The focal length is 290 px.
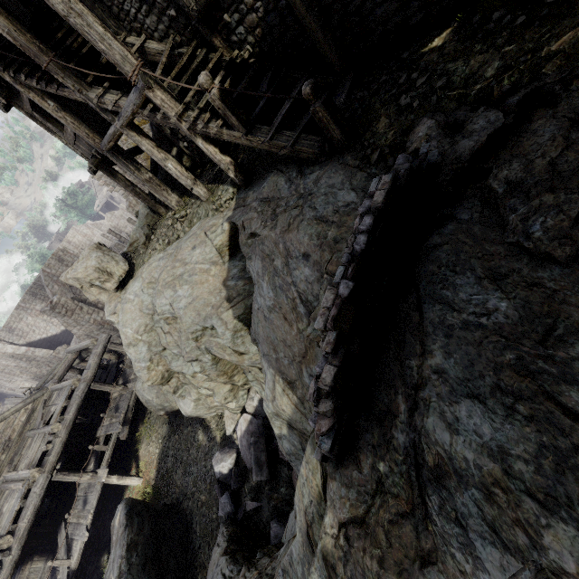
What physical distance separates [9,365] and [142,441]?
25.3 m

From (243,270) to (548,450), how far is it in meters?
6.80

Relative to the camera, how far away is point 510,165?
296cm

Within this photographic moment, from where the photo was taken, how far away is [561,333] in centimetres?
213

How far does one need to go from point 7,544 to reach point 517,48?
2044 cm

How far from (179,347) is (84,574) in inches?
539

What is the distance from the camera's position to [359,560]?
7.50 ft

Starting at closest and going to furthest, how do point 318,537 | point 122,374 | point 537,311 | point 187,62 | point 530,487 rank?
point 530,487 < point 537,311 < point 318,537 < point 187,62 < point 122,374

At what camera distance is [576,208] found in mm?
2381

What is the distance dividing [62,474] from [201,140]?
1568 cm

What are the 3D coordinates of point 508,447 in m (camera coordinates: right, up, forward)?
(1.53, -1.10, 2.02)

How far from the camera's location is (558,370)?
2.05m

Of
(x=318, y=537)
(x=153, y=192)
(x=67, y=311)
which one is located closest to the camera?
(x=318, y=537)

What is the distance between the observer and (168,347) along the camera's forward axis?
33.0 feet

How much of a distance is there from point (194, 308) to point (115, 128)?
545 centimetres

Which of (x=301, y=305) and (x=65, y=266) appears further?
(x=65, y=266)

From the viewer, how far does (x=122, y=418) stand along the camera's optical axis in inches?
619

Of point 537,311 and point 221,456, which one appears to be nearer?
point 537,311

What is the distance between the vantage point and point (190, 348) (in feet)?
29.7

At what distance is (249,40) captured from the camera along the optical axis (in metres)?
6.59

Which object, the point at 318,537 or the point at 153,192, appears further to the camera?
the point at 153,192

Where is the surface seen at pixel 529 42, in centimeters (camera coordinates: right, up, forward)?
(296, 304, 357)

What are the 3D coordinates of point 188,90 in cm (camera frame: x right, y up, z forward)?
(-304, 598, 871)
